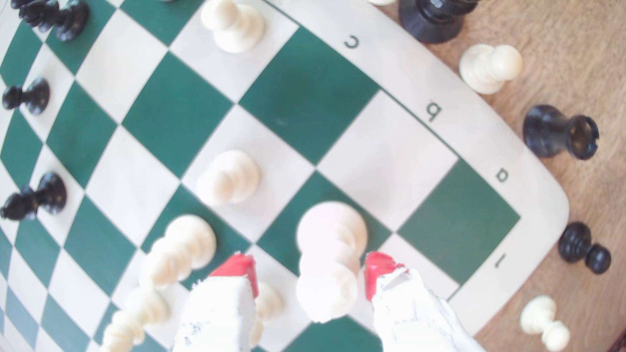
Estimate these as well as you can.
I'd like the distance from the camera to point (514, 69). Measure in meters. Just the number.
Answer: 0.106
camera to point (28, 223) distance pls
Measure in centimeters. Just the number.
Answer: 15.2
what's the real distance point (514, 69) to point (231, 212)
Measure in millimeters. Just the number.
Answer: 111
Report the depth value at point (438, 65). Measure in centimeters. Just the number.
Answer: 13.4
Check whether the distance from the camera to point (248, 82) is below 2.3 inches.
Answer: No.
